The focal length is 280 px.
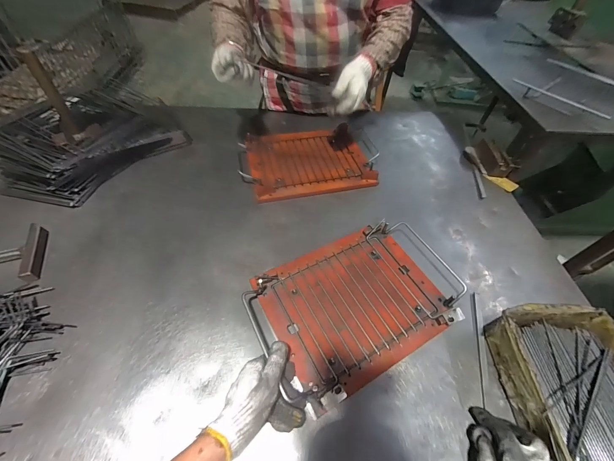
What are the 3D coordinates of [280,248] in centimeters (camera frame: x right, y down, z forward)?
(-5.3, 3.5, 56.0)

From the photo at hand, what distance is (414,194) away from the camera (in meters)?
0.693

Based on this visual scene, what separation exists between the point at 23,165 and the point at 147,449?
0.623 m

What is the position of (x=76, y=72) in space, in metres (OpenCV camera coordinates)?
(-1.542, -1.053, 1.865)

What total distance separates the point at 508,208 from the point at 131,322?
33.48 inches

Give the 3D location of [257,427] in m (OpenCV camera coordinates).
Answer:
(-0.059, 0.235, 0.333)

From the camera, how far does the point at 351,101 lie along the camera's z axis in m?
0.618

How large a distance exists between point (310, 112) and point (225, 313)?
0.691 meters

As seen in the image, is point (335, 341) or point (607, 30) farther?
point (607, 30)

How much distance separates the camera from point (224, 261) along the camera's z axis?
0.529 meters

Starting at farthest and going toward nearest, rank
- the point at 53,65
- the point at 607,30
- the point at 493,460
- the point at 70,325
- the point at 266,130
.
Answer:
the point at 53,65 > the point at 607,30 > the point at 266,130 > the point at 70,325 > the point at 493,460

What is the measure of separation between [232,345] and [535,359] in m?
0.471

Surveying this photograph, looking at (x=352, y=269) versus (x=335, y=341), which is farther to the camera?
(x=352, y=269)

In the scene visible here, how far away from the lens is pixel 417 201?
0.681 metres

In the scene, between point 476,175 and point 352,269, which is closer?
point 352,269

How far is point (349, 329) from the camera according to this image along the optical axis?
0.469 meters

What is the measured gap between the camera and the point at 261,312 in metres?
0.484

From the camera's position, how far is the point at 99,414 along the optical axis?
1.282 ft

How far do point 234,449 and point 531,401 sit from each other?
399 mm

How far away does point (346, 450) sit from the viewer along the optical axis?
0.384 metres

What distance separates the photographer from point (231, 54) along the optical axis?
0.577m

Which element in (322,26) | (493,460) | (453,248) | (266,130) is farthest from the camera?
(266,130)

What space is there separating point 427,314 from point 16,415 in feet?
2.065
